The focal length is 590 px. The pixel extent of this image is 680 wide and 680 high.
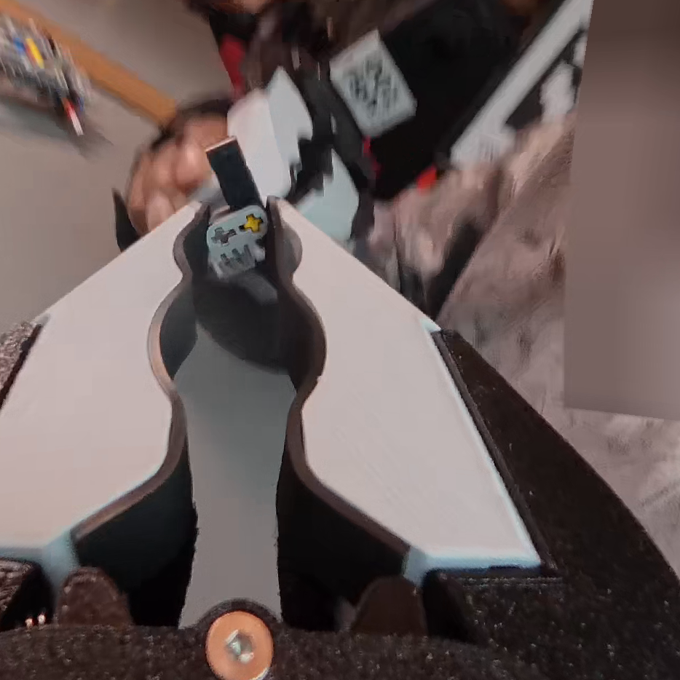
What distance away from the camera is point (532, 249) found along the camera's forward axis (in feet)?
1.181

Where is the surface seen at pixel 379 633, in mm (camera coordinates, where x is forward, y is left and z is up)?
(61, -3, -27)

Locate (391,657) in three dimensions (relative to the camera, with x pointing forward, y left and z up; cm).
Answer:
(5.6, -0.4, -2.7)

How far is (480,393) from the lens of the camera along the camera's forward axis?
0.294 feet

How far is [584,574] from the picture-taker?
0.070 meters

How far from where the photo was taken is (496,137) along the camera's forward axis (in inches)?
32.01

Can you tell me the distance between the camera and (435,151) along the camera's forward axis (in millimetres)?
818

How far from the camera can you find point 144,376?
3.27 inches

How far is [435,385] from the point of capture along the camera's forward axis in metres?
0.090

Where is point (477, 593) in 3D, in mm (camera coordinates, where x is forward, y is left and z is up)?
(67, -13, -25)

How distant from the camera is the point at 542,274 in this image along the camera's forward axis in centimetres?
34.8

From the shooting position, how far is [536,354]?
0.330 metres
